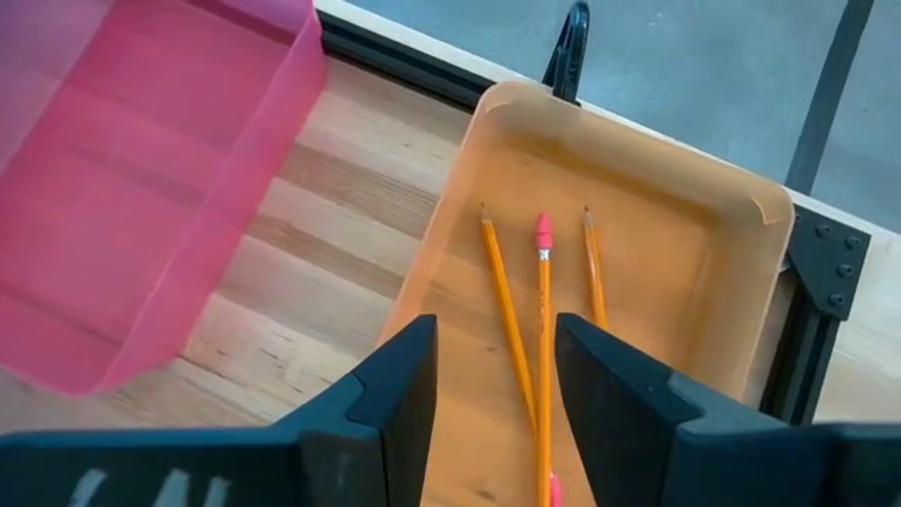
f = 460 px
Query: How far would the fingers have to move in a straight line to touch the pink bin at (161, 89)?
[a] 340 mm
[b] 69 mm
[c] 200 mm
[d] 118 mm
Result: [a]
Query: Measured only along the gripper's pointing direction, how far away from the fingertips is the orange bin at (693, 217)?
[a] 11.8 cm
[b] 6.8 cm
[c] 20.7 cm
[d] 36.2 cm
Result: [c]
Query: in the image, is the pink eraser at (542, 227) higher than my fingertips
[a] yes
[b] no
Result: [a]
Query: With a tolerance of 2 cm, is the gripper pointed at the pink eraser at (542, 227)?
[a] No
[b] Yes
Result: [a]
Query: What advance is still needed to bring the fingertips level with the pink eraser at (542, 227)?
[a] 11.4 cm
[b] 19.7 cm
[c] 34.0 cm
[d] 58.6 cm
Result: [b]
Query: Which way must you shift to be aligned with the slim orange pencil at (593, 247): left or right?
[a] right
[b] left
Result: [a]
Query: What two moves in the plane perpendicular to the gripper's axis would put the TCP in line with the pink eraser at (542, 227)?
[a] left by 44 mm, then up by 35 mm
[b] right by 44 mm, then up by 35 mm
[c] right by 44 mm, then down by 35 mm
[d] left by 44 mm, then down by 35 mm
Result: [c]
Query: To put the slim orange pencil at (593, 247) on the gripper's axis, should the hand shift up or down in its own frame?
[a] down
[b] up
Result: [a]
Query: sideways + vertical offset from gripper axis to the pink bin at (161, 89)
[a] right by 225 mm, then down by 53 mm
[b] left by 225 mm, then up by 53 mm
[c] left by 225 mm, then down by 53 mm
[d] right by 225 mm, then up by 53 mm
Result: [b]
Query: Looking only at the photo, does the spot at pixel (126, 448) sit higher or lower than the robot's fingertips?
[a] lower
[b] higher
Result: [a]
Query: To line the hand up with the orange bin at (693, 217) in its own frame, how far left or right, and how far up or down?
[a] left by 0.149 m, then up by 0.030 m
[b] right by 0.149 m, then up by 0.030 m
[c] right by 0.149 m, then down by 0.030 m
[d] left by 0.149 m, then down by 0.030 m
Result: [c]
